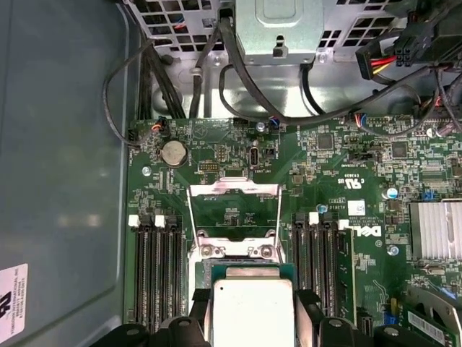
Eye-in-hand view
Is the round coin battery's width under 2 in? (yes/no) yes
If I'm looking through this camera, how far away is the round coin battery? Estimated at 9.1 in.
Work out how far the finned heat sink is from the camera's viewpoint. I'd say 8.2 in.
Range to the cpu cover? Its depth is about 8.9 in.
